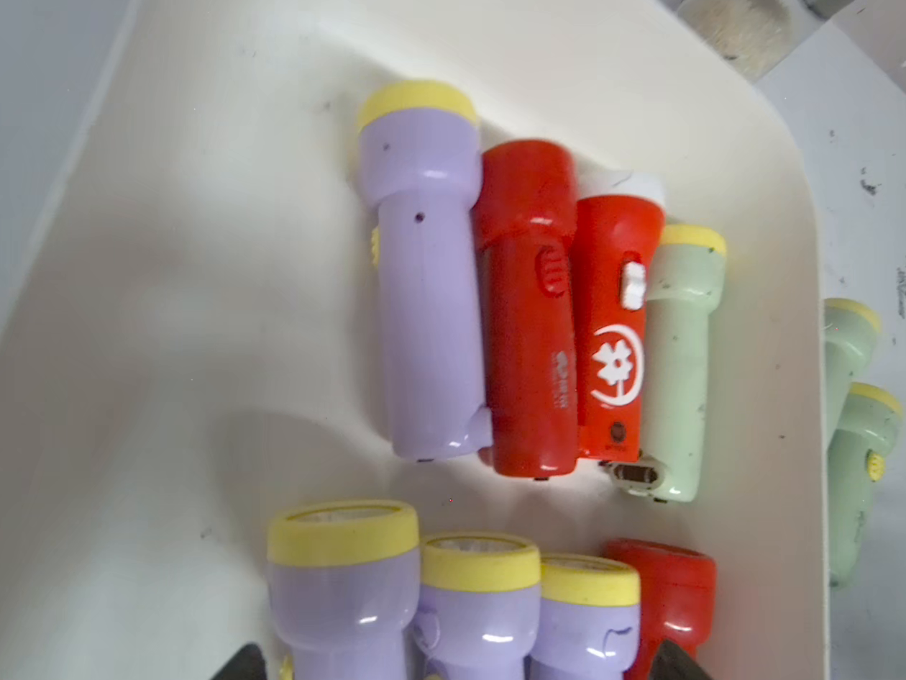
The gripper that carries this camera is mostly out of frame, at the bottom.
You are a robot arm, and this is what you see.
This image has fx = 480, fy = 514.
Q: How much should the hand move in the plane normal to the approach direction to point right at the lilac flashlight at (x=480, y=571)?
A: right by 0.8 cm, down by 2.7 cm
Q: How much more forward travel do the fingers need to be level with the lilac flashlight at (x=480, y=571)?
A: roughly 4.7 cm
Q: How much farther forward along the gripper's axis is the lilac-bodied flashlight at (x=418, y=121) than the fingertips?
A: roughly 12.0 cm
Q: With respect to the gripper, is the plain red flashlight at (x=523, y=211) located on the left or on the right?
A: right
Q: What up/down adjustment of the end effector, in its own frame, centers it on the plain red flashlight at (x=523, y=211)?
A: up by 6.1 cm
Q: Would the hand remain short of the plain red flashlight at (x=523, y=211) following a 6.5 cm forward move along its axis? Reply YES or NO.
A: YES
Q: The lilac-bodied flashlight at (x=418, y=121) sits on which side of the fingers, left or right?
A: left
